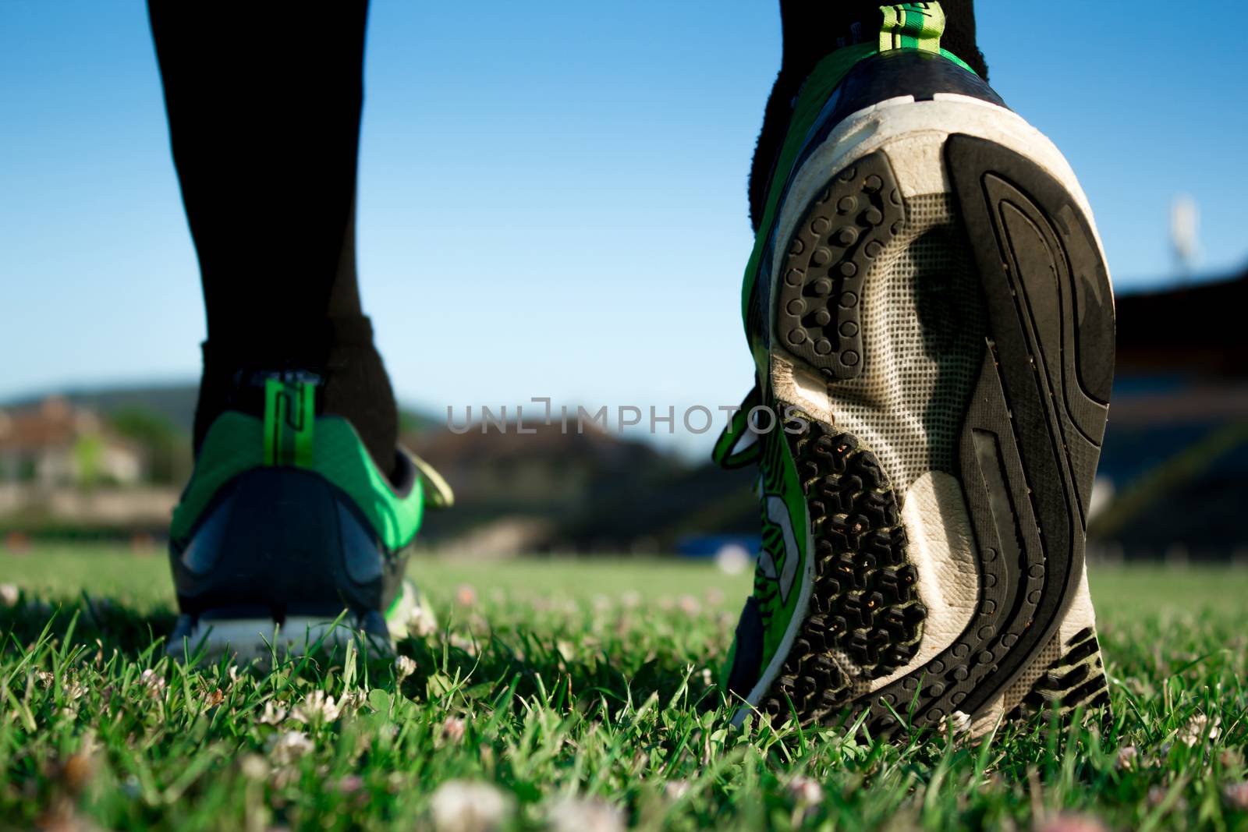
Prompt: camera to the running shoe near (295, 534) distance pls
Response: 52.1 centimetres

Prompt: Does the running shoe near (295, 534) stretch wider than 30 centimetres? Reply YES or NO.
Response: NO

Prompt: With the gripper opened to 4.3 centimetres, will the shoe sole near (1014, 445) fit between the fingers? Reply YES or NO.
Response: NO

